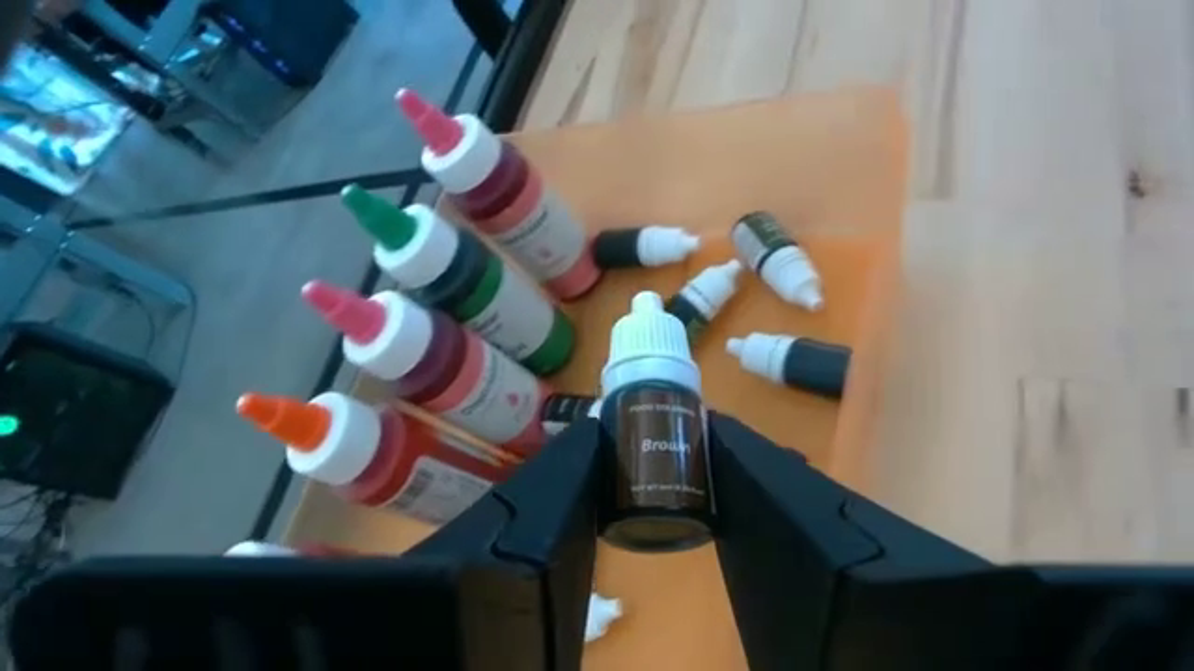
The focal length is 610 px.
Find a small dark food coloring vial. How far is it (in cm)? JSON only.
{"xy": [661, 509], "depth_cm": 8.8}
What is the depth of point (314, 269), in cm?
210.1
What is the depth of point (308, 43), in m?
2.77
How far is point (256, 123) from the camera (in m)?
2.91
